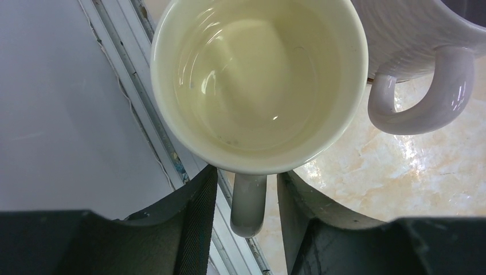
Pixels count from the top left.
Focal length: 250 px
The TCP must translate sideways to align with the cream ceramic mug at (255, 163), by 4 mm right.
